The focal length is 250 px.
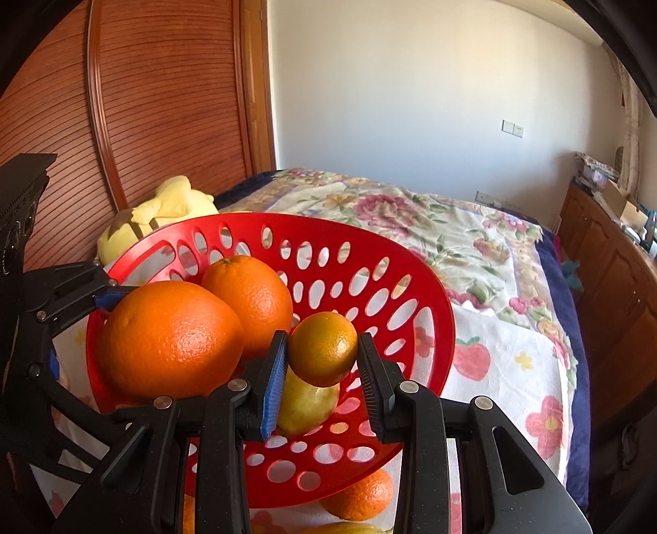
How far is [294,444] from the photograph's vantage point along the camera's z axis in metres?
0.134

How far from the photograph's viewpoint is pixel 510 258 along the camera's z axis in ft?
2.459

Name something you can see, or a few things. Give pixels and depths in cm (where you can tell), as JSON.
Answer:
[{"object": "yellow-green lemon", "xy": [306, 405], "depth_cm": 13.5}, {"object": "flowered cloth", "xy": [505, 362], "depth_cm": 19.6}, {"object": "orange", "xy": [361, 495]}]

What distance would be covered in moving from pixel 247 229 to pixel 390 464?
0.794ft

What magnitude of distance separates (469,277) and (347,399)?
690 mm

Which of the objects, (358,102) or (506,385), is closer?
(506,385)

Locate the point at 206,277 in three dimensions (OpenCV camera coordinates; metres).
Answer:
(-0.089, 0.005, 0.184)

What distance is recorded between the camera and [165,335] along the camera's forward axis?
0.328ft

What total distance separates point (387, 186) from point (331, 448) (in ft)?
3.968

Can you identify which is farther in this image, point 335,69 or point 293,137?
point 293,137

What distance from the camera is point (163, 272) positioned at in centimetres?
20.0

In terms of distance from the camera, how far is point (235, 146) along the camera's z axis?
1.057 metres

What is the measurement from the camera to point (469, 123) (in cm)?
131.9

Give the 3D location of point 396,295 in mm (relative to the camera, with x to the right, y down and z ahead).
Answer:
(56, 17, 183)

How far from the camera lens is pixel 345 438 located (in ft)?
0.385

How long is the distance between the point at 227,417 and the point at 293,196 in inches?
41.96

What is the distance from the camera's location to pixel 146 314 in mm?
100

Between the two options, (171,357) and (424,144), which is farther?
(424,144)
